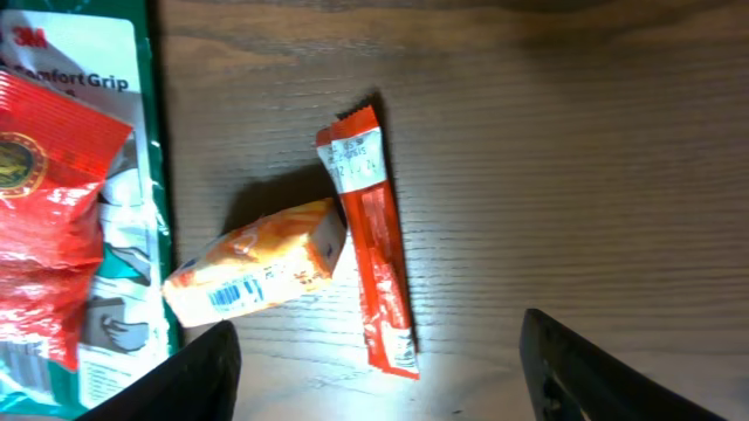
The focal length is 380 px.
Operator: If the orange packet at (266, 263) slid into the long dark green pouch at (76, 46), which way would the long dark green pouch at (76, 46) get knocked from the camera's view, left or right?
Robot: left
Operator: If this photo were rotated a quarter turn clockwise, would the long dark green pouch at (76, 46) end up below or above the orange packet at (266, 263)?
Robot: above
